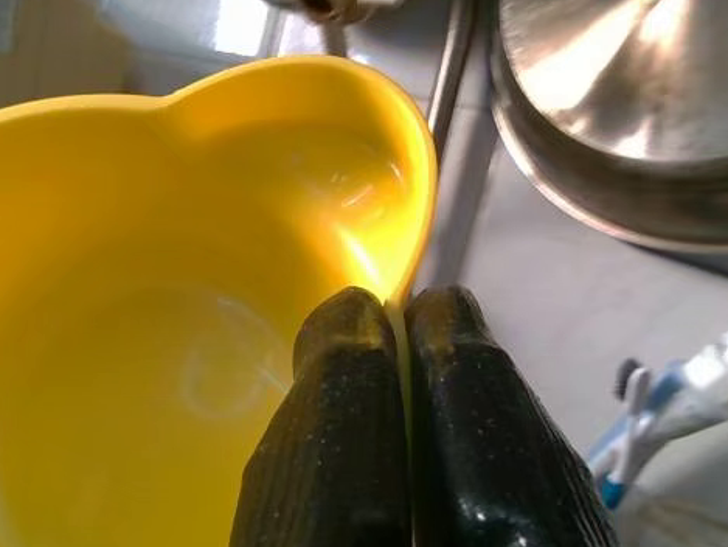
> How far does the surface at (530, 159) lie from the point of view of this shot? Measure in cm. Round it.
38cm.
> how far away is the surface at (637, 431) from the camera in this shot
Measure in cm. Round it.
30cm.
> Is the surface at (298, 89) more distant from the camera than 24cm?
No.
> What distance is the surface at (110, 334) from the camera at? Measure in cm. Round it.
14cm.
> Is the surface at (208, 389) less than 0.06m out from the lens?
No.
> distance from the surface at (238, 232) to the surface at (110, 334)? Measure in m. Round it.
0.04m.
